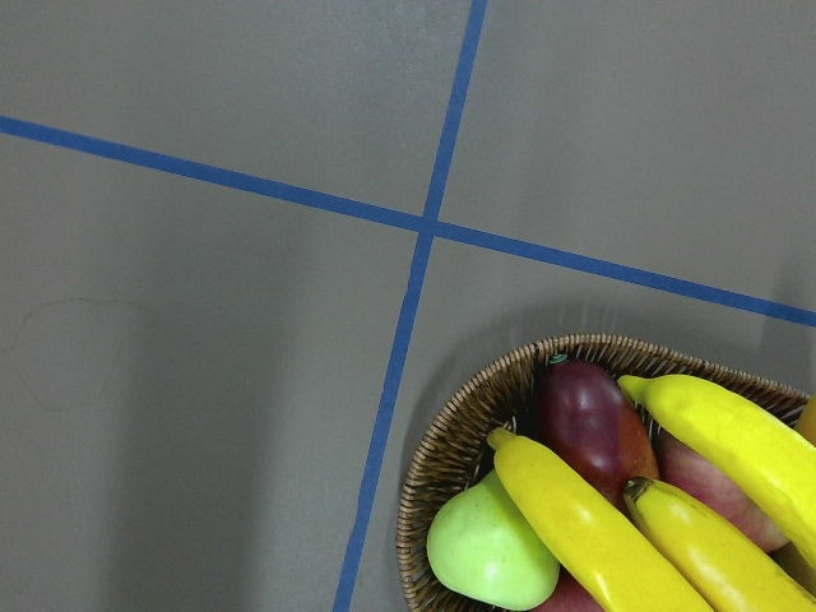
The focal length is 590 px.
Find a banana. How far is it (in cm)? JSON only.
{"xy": [610, 557], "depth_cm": 26.4}
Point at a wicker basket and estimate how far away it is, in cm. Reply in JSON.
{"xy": [451, 455], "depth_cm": 35.8}
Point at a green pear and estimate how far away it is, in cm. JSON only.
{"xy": [488, 555], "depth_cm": 30.7}
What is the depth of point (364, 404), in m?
0.376
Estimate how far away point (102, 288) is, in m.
0.362
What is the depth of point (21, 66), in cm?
35.9
